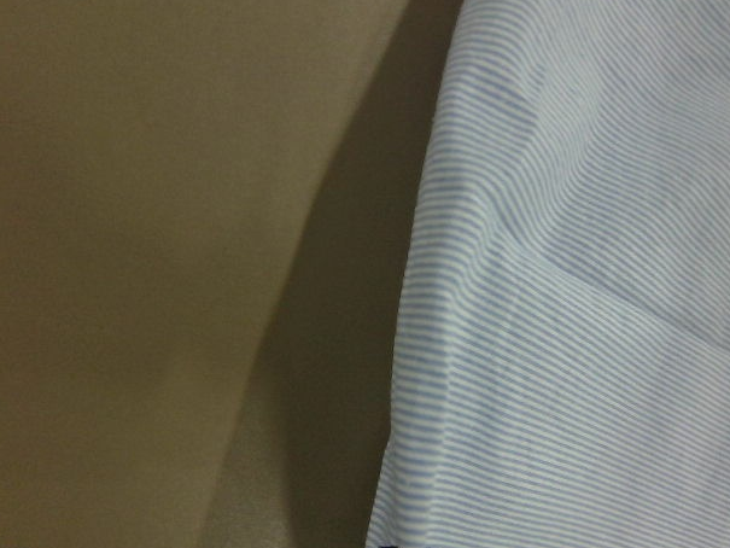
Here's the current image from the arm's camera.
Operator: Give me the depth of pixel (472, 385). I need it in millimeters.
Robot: 188 mm
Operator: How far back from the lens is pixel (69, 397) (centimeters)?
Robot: 15.2 cm
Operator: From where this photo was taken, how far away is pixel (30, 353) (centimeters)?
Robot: 14.8 cm
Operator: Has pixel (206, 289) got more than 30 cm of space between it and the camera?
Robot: no
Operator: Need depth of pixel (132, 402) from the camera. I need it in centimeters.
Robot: 15.8 cm
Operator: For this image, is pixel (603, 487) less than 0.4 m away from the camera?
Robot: yes
